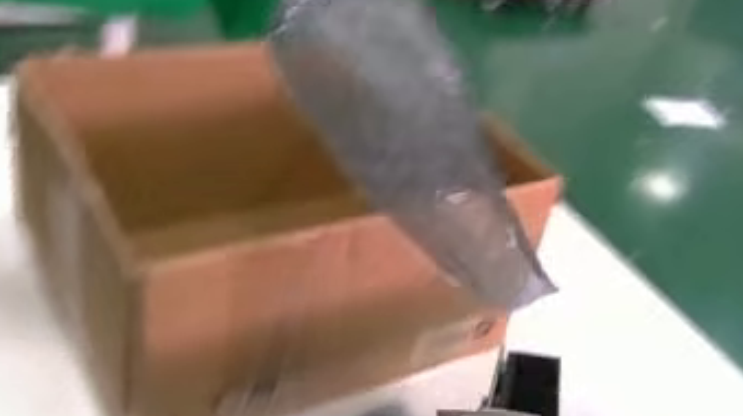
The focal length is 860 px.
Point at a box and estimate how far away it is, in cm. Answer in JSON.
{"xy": [229, 285], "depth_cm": 48.6}
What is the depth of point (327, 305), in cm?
54.6
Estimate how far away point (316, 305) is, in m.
0.54
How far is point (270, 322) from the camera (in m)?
0.53
